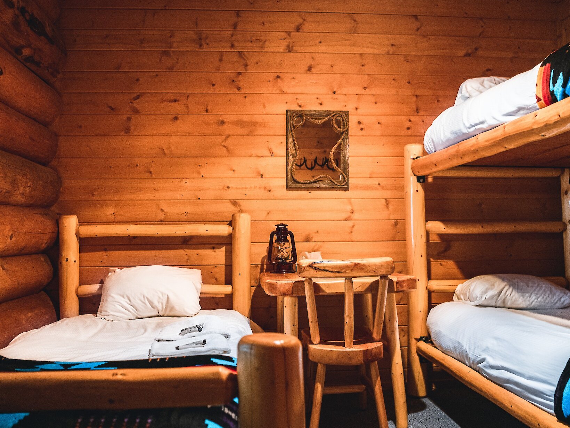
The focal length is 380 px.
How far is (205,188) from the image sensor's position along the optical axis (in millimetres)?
2649

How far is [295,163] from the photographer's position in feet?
8.93

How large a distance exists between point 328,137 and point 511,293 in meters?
1.52

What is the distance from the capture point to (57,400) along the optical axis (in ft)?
2.30

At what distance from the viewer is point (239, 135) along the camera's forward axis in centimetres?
269

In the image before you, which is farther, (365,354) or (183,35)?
(183,35)

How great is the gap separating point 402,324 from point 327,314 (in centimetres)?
58

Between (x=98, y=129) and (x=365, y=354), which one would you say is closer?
(x=365, y=354)

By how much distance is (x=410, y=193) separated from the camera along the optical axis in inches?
102

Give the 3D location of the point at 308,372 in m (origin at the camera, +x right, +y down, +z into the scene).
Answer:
(0.14, 0.96, 2.32)

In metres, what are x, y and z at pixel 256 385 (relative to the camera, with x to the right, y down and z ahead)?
(-0.05, 0.31, 0.68)

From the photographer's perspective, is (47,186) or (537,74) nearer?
(537,74)

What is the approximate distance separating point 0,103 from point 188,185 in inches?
45.5

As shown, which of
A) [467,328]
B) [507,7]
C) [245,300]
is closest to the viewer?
[467,328]

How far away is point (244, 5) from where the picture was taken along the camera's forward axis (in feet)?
8.95

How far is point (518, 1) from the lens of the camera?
3006mm

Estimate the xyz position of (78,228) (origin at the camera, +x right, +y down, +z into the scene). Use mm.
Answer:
(-1363, 95, 2425)

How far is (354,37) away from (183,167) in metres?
1.58

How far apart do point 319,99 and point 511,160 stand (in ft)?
4.30

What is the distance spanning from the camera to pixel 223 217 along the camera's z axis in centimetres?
266

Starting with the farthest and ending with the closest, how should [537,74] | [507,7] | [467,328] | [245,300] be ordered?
1. [507,7]
2. [245,300]
3. [467,328]
4. [537,74]

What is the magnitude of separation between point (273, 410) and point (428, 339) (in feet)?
6.89

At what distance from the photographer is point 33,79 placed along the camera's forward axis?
2.25 m
